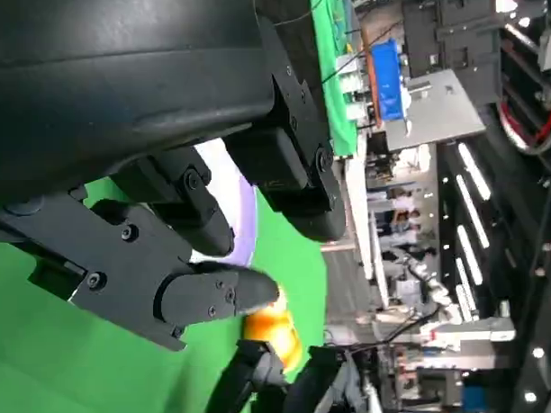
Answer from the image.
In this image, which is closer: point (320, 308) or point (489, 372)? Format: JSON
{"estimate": "point (320, 308)"}

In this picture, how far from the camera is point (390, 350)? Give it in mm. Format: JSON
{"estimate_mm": 2760}

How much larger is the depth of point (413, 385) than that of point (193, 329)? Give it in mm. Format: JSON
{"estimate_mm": 2551}

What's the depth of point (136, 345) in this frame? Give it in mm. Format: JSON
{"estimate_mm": 220}

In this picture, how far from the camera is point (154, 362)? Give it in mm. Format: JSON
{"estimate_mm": 232}

